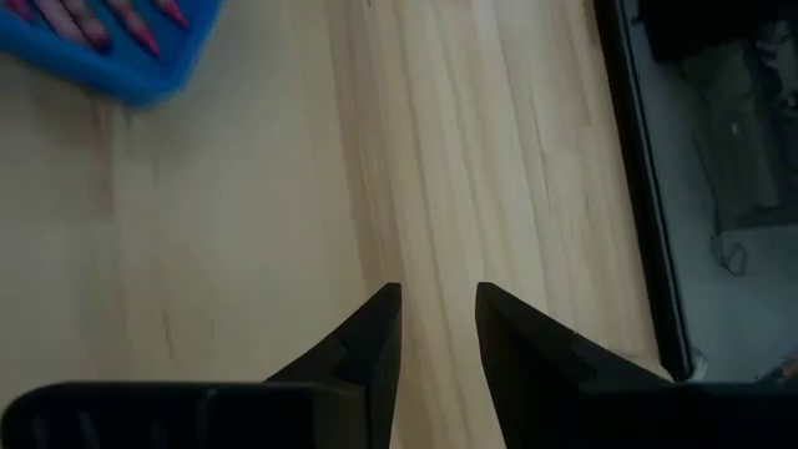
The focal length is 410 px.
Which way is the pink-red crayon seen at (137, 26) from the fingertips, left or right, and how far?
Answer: Approximately 12.8 cm left.
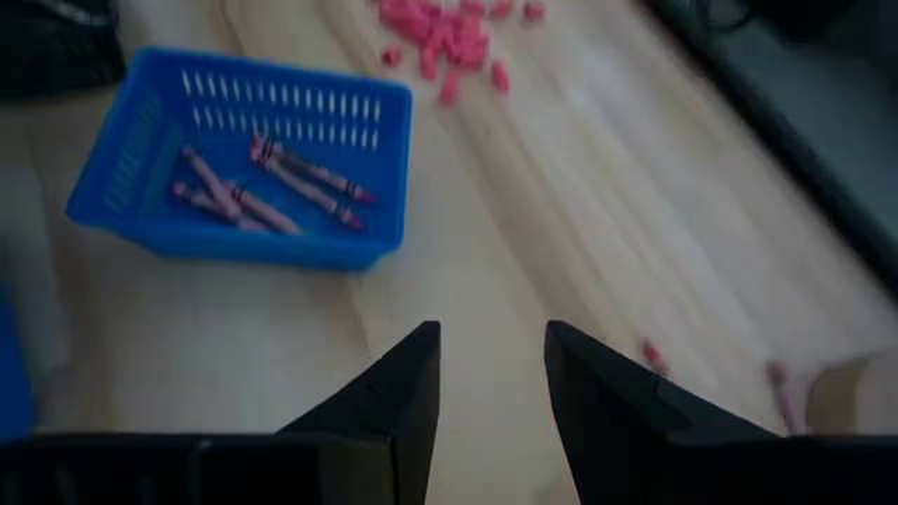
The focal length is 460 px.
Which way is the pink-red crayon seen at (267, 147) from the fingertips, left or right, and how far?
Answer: Approximately 13.1 cm left.
